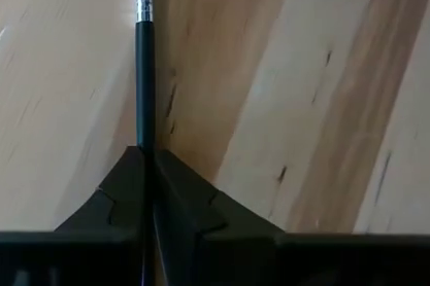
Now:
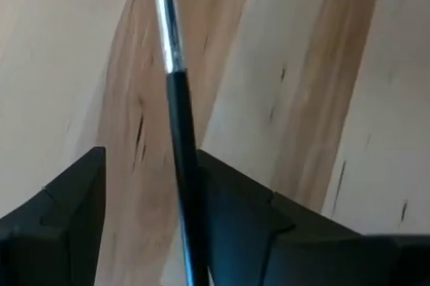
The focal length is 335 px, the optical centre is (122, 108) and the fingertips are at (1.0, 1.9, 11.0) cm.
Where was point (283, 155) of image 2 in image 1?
[323, 139]
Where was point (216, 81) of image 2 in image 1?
[256, 57]
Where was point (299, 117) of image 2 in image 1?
[343, 103]
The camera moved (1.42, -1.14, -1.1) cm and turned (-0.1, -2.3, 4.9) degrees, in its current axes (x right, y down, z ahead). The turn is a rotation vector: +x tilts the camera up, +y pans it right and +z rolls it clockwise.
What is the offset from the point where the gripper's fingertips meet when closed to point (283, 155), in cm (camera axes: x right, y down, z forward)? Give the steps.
In image 1: (323, 139)
Lens distortion: small
Corrected for the turn = (323, 139) rotated by (0.1, 2.3, -4.9) degrees = (344, 121)
Parallax in x = 344 − 283 = 61 px
Pixels from centre = 344 − 122 = 222 px
Depth = (focal length × move right − pixels from centre × move ahead) / parallax = (335 × 1.42 − 222 × (-1.1)) / 61 = (475.7 − (-244.2)) / 61 = 719.9 / 61 = 11.8 cm
Right of the camera = (x − centre x) × depth / focal length = (283 − 122) × 11.8 / 335 = 5.7 cm
Down from the camera = (y − centre y) × depth / focal length = (155 − 108) × 11.8 / 335 = 1.7 cm
Offset = (right, down, depth) − fingertips = (5.7, 1.7, 11.8) − (1.0, 1.9, 11.0) = (4.7, -0.2, 0.8) cm
Between the fingers? maybe
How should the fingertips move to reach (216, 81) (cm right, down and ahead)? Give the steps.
In image 1: (256, 57)
Lens distortion: small
Corrected for the turn = (256, 57) rotated by (0.1, 2.3, -4.9) degrees = (267, 44)
Parallax in x = 267 − 216 = 51 px
Pixels from centre = 267 − 122 = 145 px
Depth = (focal length × move right − pixels from centre × move ahead) / parallax = (335 × 1.42 − 145 × (-1.1)) / 51 = (475.7 − (-159.5)) / 51 = 635.2 / 51 = 12.5 cm
Right of the camera = (x − centre x) × depth / focal length = (216 − 122) × 12.5 / 335 = 3.5 cm
Down from the camera = (y − centre y) × depth / focal length = (81 − 108) × 12.5 / 335 = -1.0 cm
Offset = (right, down, depth) − fingertips = (3.5, -1.0, 12.5) − (1.0, 1.9, 11.0) = (2.5, -2.9, 1.5) cm
Between the fingers? no
